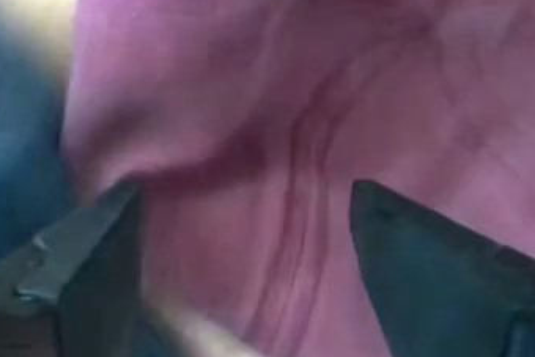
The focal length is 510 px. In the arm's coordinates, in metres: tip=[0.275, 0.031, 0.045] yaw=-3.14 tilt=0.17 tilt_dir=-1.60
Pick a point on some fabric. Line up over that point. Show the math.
Fabric: pixel (394, 8)
Going straight down, the gripper lands at: (254, 190)
Gap right in the picture ≈ 0.037 m
Gap up in the picture ≈ 0.043 m
Picture right, in the arm's axes = (cos(yaw), sin(yaw)) = (cos(-3.14), sin(-3.14)) = (-1.000, -0.002)
Picture up, in the arm's axes = (-sin(yaw), cos(yaw)) = (0.002, -1.000)
Move = gap right * picture right + gap up * picture up = 0.037 * (-1.000, -0.002) + 0.043 * (0.002, -1.000) = (-0.037, -0.043) m
Goal = tip + move = (0.275, 0.031) + (-0.037, -0.043) = (0.238, -0.012) m
Length of the move = sqrt((-0.037)^2 + (-0.043)^2) = 0.057 m
Lined up to begin with (within 0.02 m)? 0.057 >= 0.02, so no
